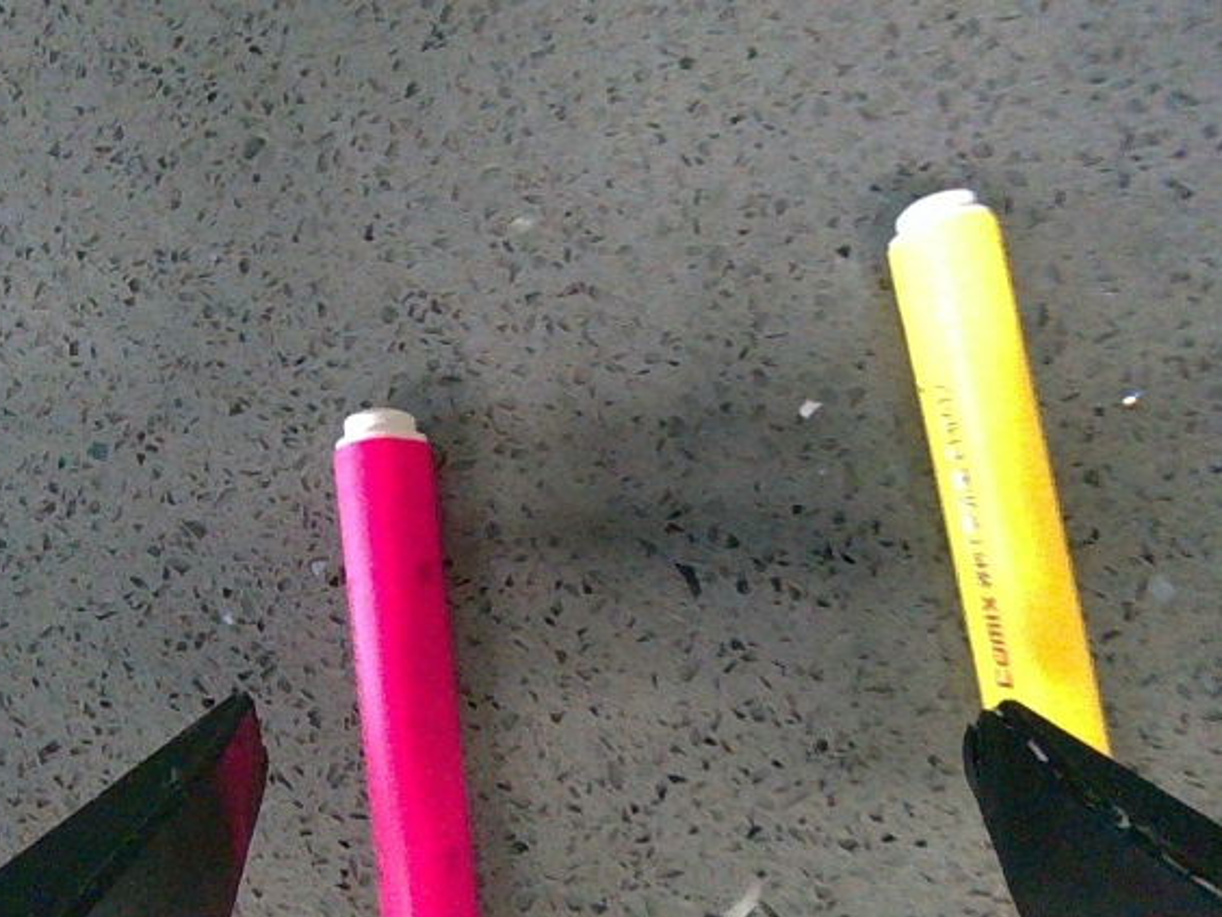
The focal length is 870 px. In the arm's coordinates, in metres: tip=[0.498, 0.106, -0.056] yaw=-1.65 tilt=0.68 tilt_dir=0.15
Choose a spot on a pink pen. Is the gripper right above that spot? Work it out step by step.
Pink pen: pixel (386, 497)
Spot straight below the gripper: (620, 703)
Gap right in the picture ≈ -0.035 m
Gap up in the picture ≈ 0.031 m
Picture right, in the arm's axes = (cos(yaw), sin(yaw)) = (cos(-1.65), sin(-1.65)) = (-0.079, -0.997)
Picture up, in the arm's axes = (-sin(yaw), cos(yaw)) = (0.997, -0.079)
Move = gap right × picture right + gap up × picture up = -0.035 × (-0.079, -0.997) + 0.031 × (0.997, -0.079) = (0.034, 0.032) m
Goal = tip + move = (0.498, 0.106) + (0.034, 0.032) = (0.532, 0.138) m
Distance to move = √(0.034² + 0.032²) = 0.047 m
Lined up (within 0.02 m)? 0.047 ≥ 0.02, so no
